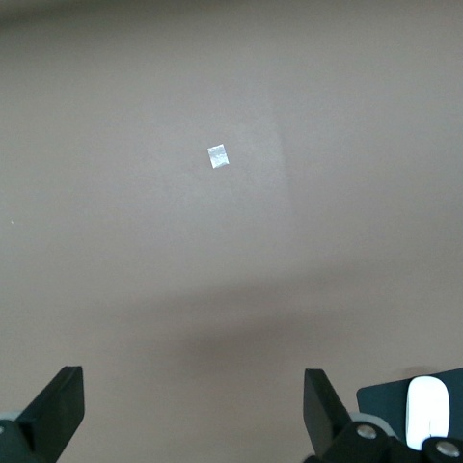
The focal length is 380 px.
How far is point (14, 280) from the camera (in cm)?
56.1
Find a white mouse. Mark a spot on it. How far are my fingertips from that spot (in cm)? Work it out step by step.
Where the fingertips would meet: at (194, 377), depth ~ 16.4 cm
White mouse: at (427, 410), depth ~ 53.4 cm
Ahead = object depth - fingertip depth = 53.4 - 16.4 = 37.0 cm
Right of the fingertips ~ 31.3 cm
Down from the fingertips ~ 19.0 cm
Straight-line distance = sqrt(ahead**2 + right**2 + down**2) = sqrt(37.0**2 + 31.3**2 + 19.0**2) = 52.1 cm
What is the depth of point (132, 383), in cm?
56.4
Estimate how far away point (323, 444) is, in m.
0.121
